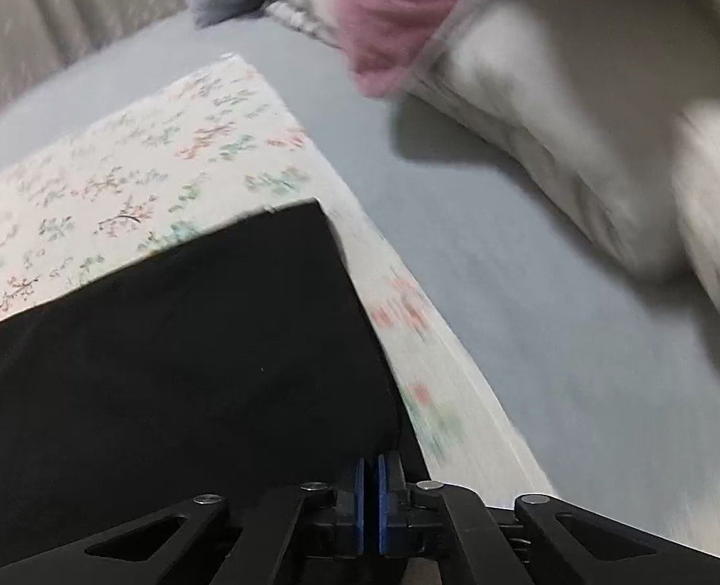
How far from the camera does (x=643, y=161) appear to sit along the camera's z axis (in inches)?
6.28

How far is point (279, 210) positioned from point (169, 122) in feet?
0.802

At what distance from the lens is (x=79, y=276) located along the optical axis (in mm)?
288

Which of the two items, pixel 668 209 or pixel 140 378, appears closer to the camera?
pixel 668 209

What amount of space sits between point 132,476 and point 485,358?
6.25 inches

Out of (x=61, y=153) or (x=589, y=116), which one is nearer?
(x=589, y=116)

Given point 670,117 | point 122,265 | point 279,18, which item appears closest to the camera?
point 670,117

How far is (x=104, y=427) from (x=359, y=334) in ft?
0.425

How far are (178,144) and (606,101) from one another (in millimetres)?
341

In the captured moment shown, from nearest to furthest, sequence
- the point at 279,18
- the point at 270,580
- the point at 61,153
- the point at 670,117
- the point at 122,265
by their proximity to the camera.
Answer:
the point at 270,580, the point at 670,117, the point at 122,265, the point at 61,153, the point at 279,18

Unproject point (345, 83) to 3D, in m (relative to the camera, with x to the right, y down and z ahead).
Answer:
(-0.014, -0.186, 0.398)

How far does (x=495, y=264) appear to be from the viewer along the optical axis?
0.743ft

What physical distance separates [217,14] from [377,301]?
81.3cm

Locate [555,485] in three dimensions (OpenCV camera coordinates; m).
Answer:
(0.069, 0.067, 0.149)

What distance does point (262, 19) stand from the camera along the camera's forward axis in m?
0.682

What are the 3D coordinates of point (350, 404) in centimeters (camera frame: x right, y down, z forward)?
(-0.4, 4.4, 18.4)

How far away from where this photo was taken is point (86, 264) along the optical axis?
0.295 m

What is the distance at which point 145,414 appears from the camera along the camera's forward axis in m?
0.199

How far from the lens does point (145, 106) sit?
0.498 m

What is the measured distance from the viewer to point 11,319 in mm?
271

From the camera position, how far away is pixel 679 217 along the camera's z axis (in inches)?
6.00

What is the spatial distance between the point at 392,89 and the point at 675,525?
26.6 cm

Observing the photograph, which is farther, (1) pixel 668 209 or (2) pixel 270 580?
(1) pixel 668 209
